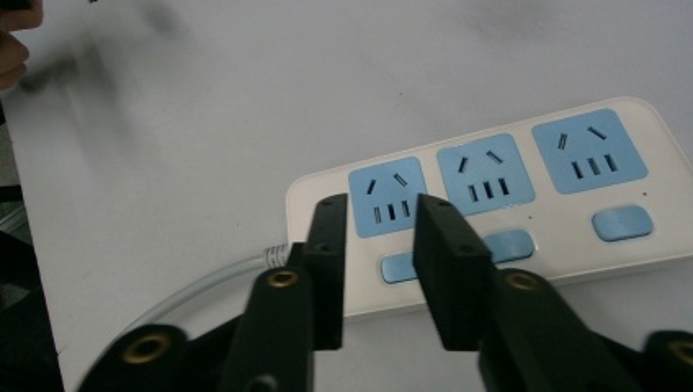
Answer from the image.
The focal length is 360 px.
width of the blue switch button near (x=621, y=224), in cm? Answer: Roughly 1.2 cm.
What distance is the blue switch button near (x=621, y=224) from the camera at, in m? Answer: Somewhere near 0.132 m.
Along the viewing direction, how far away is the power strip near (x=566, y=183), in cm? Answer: I'd say 14.3 cm.
